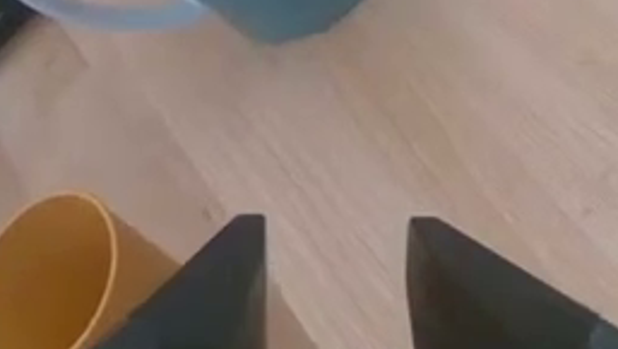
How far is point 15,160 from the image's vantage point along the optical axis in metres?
0.59

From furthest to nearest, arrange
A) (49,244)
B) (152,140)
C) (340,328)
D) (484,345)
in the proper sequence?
1. (152,140)
2. (49,244)
3. (340,328)
4. (484,345)

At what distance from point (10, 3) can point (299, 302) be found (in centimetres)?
31.3

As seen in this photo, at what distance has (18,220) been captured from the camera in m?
0.37

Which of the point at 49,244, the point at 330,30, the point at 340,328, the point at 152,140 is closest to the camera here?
the point at 340,328

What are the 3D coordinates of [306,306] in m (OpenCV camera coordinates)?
(-0.001, 0.041, 0.252)

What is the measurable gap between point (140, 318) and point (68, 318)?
0.34m

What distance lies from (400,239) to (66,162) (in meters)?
0.37

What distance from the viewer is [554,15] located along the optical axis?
0.25m

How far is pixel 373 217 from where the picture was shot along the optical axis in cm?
25.4

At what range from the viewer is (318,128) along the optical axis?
0.28 metres

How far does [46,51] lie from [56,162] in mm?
115

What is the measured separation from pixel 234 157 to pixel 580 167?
0.12 meters

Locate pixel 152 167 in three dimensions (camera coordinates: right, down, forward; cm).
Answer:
(-10.3, -0.5, 51.4)

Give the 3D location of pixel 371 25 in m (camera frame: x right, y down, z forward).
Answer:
(0.023, -0.055, 0.286)

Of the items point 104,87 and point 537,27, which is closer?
point 537,27

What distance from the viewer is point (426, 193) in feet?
0.81

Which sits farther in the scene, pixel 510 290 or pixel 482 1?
pixel 482 1

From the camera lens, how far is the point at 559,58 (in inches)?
9.68

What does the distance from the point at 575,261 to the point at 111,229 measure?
0.19 m

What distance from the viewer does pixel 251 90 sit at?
30.0cm

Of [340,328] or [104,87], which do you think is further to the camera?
[104,87]

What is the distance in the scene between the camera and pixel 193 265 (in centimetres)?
8.7
